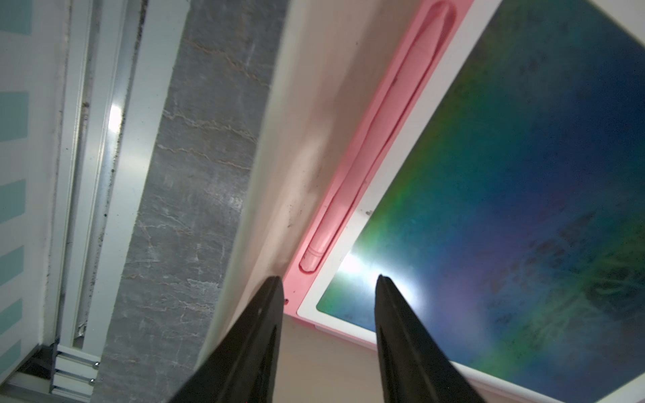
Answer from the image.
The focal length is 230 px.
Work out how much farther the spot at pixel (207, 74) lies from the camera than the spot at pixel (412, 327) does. 3.9 centimeters
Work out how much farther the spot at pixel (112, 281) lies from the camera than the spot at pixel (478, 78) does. 7.5 centimeters
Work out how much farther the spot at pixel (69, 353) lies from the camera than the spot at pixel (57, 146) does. 6.1 centimeters
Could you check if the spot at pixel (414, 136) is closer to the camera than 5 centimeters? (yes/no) no
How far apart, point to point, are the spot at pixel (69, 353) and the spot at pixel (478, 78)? 35.9 centimeters
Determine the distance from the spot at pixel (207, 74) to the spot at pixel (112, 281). 17.4 centimeters
